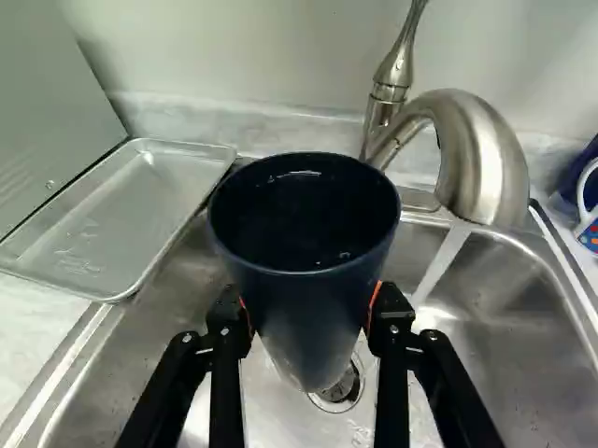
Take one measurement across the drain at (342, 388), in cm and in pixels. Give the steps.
Physical size: about 9.7 cm
Opposite edges: (320, 409), (363, 371)
Apparent size = sqrt((363 - 320)^2 + (409 - 371)^2) = 57 px
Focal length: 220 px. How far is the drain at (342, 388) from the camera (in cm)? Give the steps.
Distance = focal length * physical size / apparent size = 220 * 9.7 / 57 = 37.4 cm
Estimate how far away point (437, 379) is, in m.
0.102
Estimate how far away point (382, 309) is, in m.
0.124
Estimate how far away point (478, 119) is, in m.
0.136
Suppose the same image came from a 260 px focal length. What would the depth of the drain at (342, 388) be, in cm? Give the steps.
Distance = focal length * physical size / apparent size = 260 * 9.7 / 57 = 44.2 cm
